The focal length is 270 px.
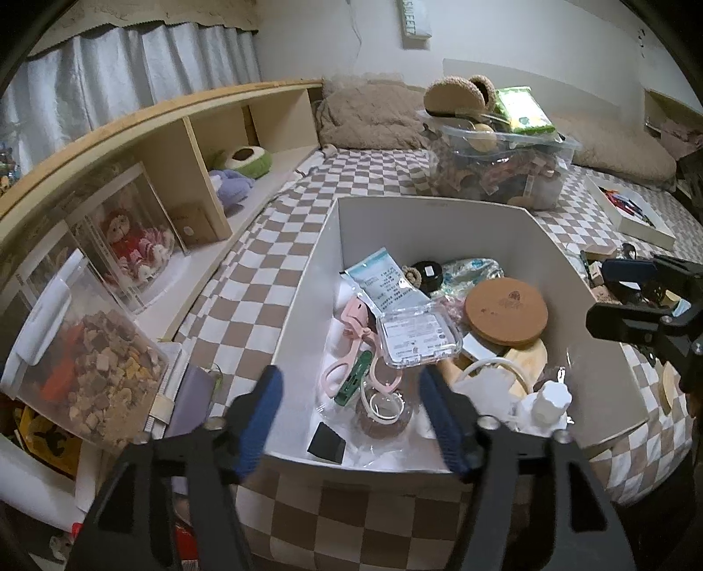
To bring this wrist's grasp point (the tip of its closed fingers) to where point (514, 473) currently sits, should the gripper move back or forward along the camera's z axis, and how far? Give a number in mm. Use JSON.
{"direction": "back", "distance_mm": 81}

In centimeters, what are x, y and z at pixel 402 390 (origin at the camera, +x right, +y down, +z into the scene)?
(4.7, 7.8, 22.6)

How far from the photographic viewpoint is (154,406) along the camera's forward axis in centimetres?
19.3

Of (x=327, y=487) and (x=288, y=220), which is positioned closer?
(x=327, y=487)

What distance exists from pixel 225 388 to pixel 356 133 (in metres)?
0.94

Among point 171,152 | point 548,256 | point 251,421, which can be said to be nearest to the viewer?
point 251,421

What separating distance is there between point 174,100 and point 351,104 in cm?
78.3

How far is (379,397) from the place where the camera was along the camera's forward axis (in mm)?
217

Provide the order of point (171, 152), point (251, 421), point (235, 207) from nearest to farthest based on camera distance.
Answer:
point (251, 421)
point (171, 152)
point (235, 207)

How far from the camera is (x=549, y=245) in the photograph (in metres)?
0.24

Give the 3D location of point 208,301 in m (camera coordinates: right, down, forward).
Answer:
(-0.216, -0.001, 0.375)

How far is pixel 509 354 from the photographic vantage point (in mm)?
222

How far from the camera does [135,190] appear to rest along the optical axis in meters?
0.32

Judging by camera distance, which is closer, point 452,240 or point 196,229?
point 452,240

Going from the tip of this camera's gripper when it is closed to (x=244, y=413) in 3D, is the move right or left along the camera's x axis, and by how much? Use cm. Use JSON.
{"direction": "left", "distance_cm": 3.4}

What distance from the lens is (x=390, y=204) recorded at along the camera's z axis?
329 millimetres

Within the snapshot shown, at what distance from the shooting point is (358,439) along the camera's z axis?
0.707ft

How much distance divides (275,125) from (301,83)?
225mm

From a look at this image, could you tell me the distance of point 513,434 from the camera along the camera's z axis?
0.212ft

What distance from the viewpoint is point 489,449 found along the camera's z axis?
0.06 m

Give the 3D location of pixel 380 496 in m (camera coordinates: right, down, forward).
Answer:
(0.026, 0.163, 0.182)

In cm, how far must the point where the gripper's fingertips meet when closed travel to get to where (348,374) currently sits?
11.7

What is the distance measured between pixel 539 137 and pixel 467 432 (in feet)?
1.96

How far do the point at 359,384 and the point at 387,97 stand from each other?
41.44 inches

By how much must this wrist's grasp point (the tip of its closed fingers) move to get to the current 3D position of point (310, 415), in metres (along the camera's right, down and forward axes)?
(-0.033, 0.065, 0.089)

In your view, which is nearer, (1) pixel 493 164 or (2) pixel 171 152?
(2) pixel 171 152

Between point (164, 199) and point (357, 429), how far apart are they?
486 millimetres
